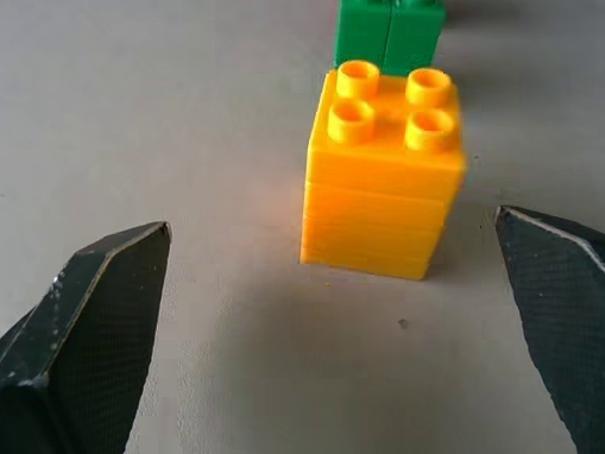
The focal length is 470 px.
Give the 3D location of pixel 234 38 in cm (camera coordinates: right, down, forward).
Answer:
(-2.9, -8.1, 19.6)

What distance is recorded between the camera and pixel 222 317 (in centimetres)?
11.0

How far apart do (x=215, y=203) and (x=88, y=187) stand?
4.0cm

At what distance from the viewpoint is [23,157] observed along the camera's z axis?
146 millimetres

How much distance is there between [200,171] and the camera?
0.464ft

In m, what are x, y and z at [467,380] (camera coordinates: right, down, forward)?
(0.034, 0.032, 0.099)

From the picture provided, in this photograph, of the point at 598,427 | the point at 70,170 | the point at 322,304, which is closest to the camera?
the point at 598,427

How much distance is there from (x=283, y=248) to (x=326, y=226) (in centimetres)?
1.8

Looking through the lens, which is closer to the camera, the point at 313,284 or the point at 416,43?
the point at 313,284

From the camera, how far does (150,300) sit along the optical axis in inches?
3.59

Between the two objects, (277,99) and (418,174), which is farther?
(277,99)

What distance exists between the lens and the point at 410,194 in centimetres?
10.0

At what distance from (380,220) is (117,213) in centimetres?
7.4

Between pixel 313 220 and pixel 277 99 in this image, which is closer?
pixel 313 220

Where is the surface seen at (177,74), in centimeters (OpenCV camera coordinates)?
(-4.8, -5.9, 17.7)

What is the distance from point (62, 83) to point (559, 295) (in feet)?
0.578

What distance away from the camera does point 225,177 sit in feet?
0.459

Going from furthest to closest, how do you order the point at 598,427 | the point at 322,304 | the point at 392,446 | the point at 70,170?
the point at 70,170, the point at 322,304, the point at 392,446, the point at 598,427

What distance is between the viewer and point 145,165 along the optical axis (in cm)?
14.4

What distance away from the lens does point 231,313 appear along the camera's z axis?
0.111 meters

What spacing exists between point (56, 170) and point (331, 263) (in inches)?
3.57

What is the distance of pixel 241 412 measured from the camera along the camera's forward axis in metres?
0.095

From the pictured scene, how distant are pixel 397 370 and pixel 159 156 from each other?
0.312 ft
